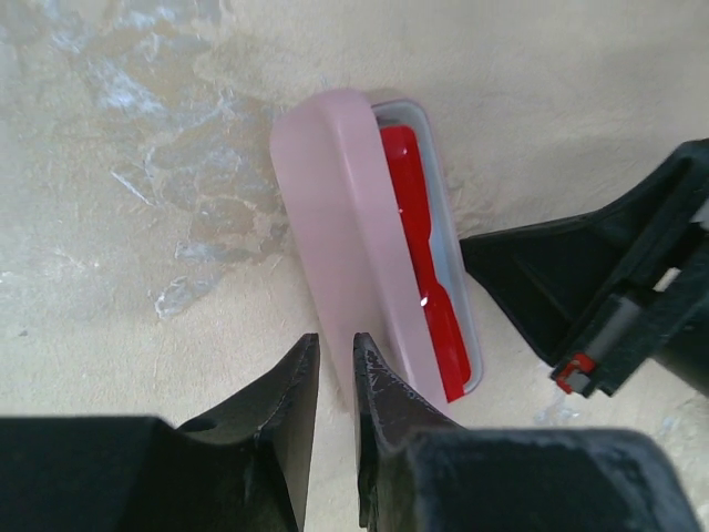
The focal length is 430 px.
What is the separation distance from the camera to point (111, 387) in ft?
0.634

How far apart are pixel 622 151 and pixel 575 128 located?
0.138ft

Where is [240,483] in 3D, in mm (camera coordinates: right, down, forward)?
(-14, 24, 49)

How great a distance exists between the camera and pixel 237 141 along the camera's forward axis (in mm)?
197

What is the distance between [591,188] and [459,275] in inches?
4.31

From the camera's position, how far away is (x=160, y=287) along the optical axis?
195mm

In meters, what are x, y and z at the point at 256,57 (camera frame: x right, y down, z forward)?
(-0.047, -0.097, 0.195)

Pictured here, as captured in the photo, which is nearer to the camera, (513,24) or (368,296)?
(368,296)

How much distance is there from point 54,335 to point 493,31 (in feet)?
0.865

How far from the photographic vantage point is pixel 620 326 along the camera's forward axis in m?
0.155

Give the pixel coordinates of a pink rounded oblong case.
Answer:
(332, 222)

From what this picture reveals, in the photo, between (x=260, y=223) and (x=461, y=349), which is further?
(x=461, y=349)

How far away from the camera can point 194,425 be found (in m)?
0.071

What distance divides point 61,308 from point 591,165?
299 millimetres

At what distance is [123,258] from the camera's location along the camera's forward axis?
0.617ft

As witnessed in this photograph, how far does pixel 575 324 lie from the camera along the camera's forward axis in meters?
0.175

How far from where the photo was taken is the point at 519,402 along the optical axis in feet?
0.903

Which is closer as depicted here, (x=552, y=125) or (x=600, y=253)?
(x=600, y=253)
